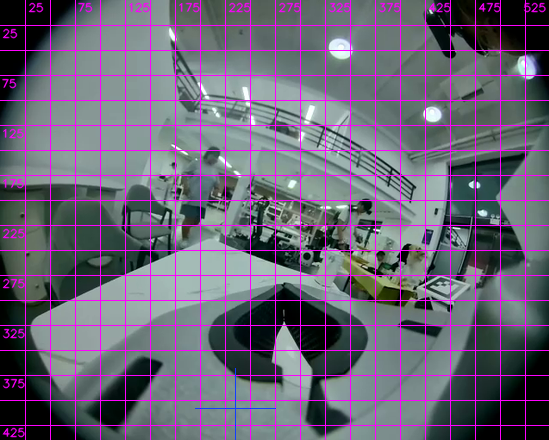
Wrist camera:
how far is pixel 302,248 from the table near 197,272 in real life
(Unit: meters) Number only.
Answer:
2.99
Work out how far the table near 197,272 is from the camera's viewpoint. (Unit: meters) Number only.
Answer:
0.36
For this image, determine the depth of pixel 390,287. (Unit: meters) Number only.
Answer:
0.89
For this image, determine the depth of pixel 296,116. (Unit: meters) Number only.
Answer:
3.08
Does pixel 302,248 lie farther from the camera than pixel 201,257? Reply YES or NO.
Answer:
YES
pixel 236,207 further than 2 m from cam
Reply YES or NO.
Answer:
YES
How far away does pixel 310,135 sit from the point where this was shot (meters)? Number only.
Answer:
3.29
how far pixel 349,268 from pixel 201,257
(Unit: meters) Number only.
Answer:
1.59
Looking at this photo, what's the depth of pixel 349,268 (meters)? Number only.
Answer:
1.40
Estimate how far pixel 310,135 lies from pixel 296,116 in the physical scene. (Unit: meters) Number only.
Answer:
0.67
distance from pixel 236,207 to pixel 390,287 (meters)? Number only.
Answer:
3.03
